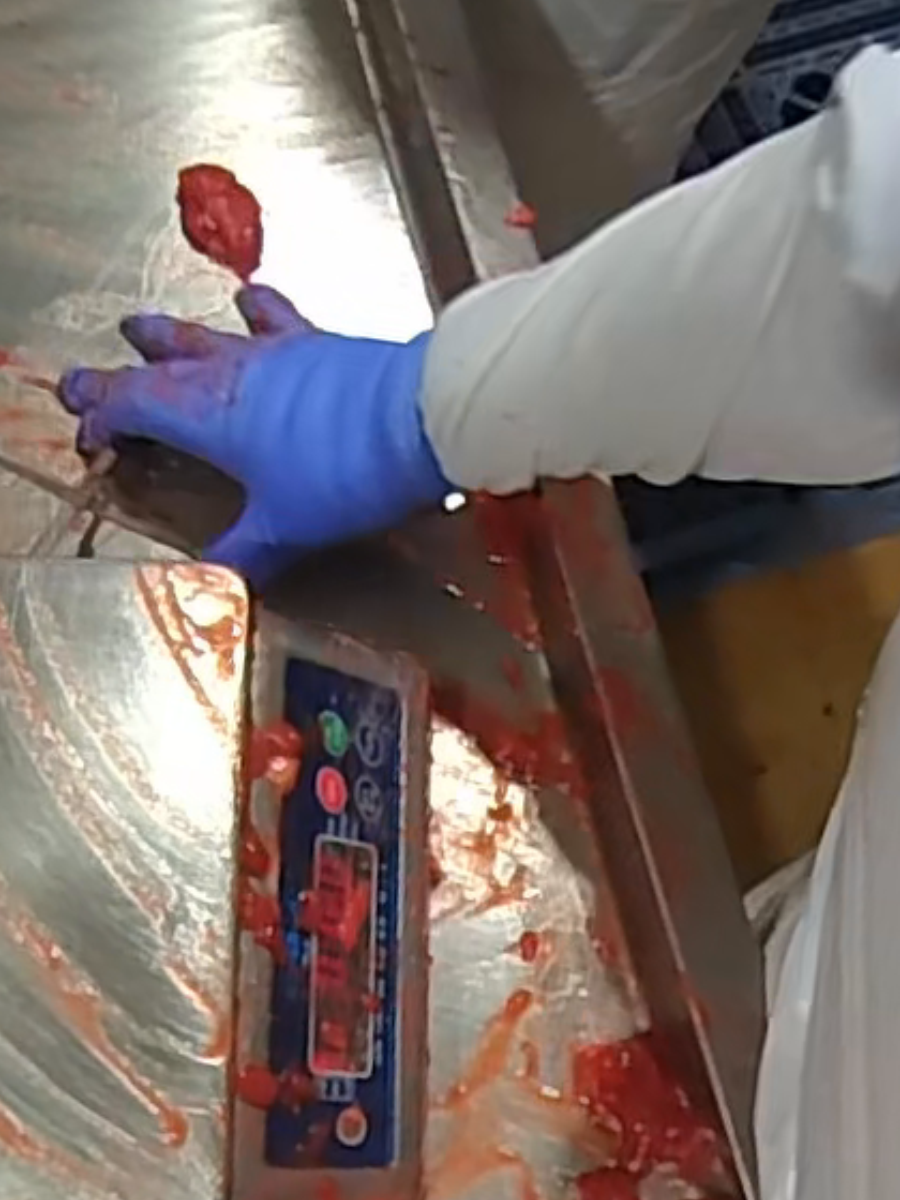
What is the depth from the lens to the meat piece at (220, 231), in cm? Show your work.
Edges: (220, 165), (221, 269)
Real size across the view: about 4.9 cm
Apparent size = sqrt((221 - 220)^2 + (269 - 165)^2) = 104 px
Focal length: about 1280 px
Distance = focal length * real size / apparent size = 1280 * 4.9 / 104 = 60.3 cm
